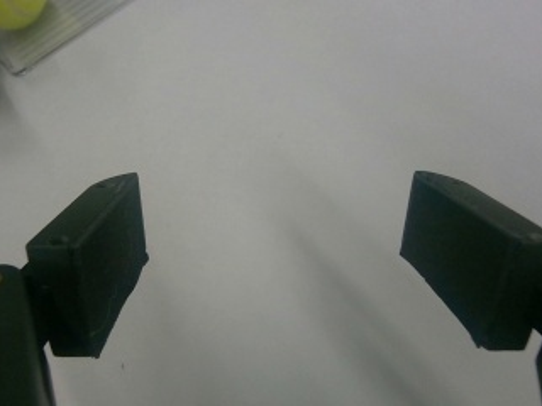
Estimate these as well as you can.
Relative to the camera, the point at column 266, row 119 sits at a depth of 20.9 cm.
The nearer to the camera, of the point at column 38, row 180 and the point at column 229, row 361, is the point at column 229, row 361.
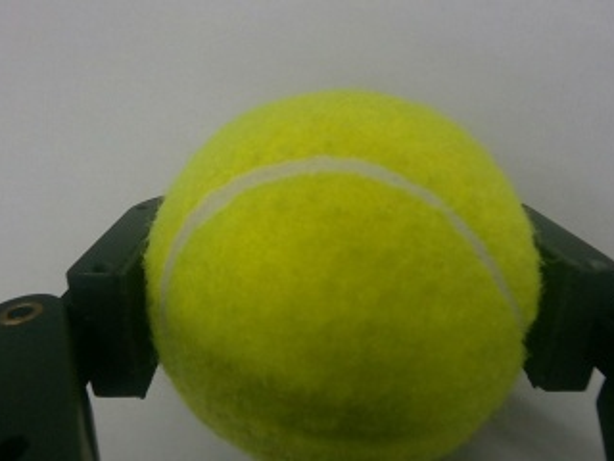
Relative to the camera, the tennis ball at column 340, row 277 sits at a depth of 6.0 cm.
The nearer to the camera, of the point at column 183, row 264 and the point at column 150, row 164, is the point at column 183, row 264.
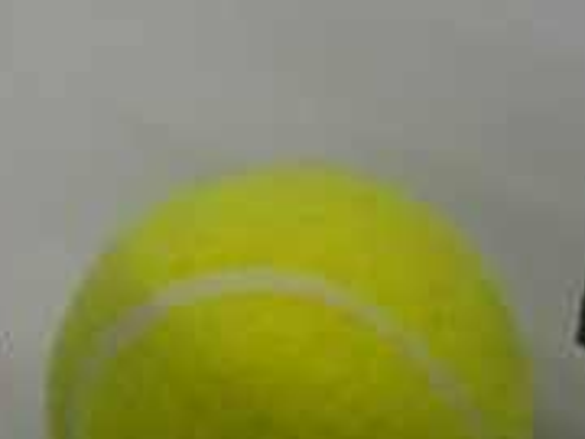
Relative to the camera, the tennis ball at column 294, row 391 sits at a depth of 7.2 cm.
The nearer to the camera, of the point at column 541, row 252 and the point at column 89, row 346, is the point at column 89, row 346.
